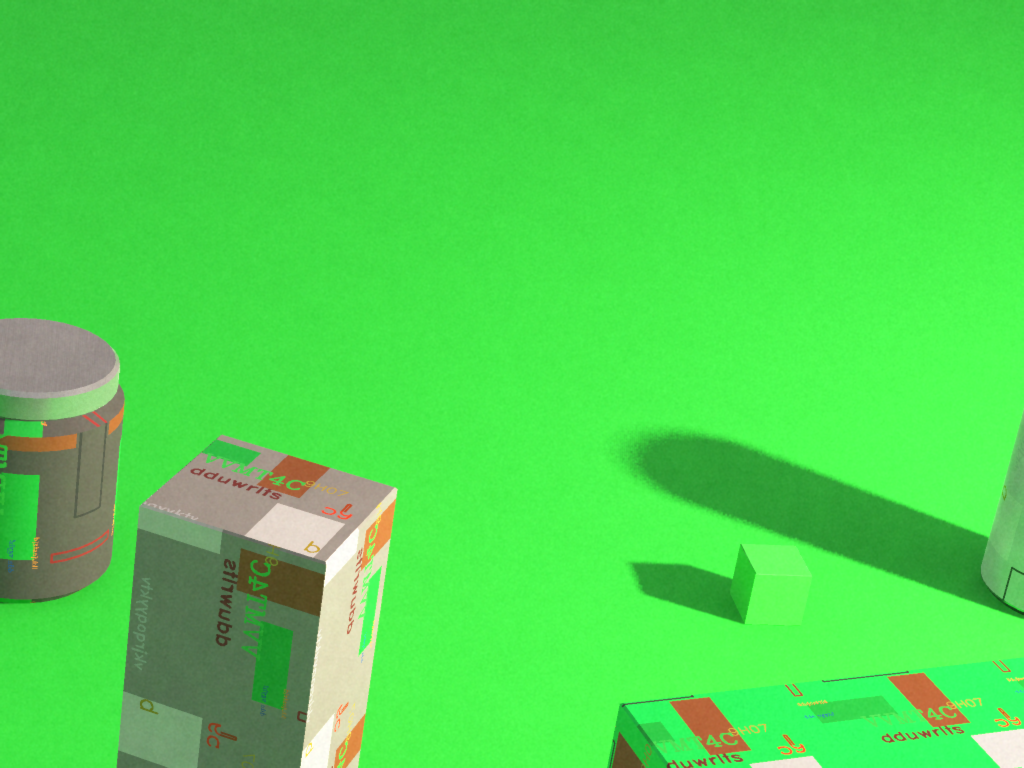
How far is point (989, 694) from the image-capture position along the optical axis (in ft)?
2.481

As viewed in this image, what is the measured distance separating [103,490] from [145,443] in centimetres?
16.4

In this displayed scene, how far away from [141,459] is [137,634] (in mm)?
427

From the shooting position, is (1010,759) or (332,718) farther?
(332,718)

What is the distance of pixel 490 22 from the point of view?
202.9cm

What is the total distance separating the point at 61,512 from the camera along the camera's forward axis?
1.075 m

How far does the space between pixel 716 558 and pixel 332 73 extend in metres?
0.743

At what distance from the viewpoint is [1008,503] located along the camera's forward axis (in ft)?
3.997

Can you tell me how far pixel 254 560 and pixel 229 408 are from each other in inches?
20.56

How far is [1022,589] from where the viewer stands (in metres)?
1.217

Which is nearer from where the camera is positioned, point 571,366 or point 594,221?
point 571,366

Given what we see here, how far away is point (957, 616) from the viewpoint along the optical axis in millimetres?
1215

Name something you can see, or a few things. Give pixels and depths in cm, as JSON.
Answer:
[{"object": "block", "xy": [770, 584], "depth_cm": 116.7}]

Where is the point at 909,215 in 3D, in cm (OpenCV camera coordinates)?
(29.8, -12.6, 174.7)

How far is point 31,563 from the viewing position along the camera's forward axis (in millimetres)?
1081

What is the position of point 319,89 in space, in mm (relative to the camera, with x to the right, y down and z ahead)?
(-149, -228, 1807)

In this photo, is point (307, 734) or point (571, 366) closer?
point (307, 734)

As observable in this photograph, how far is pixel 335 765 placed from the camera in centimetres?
85.8
